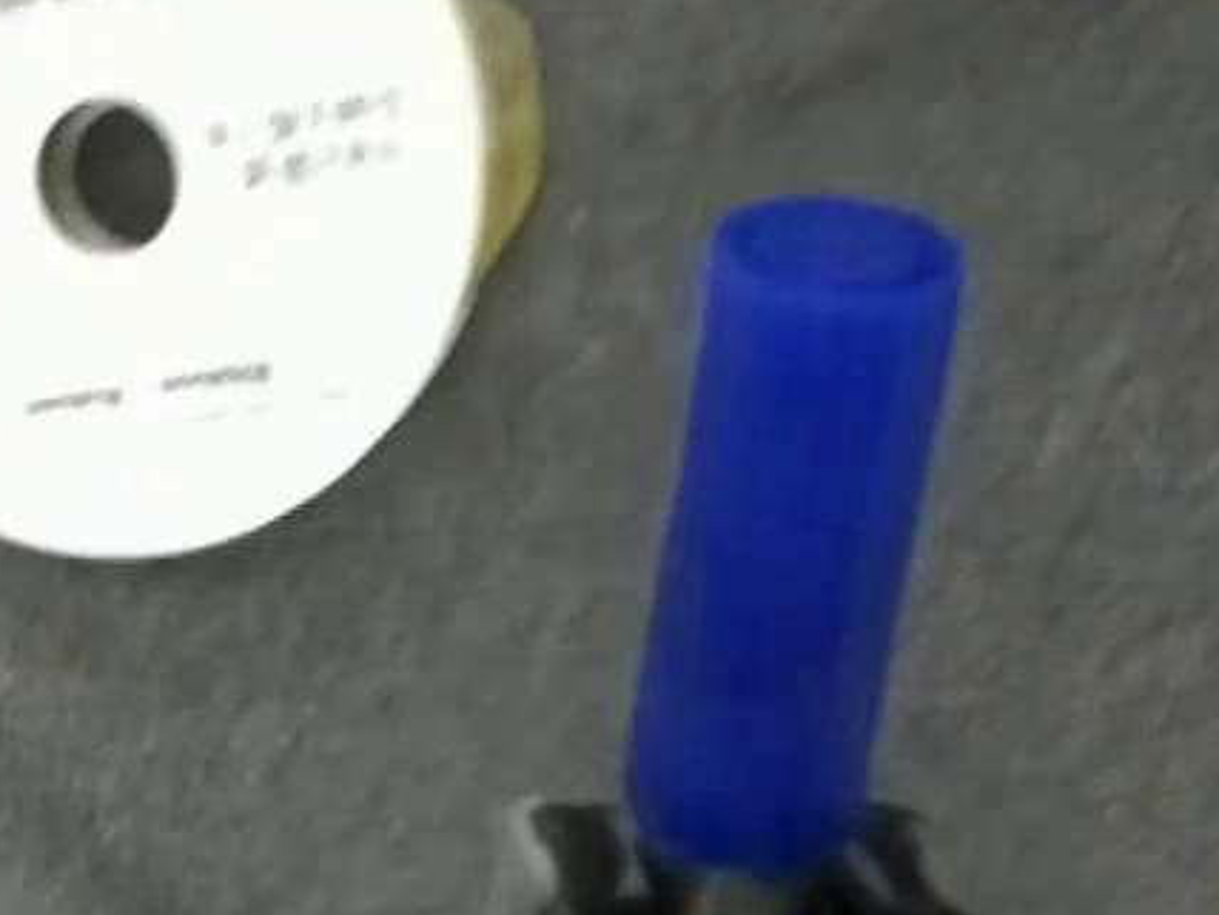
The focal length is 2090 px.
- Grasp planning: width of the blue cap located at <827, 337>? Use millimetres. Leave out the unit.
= 17
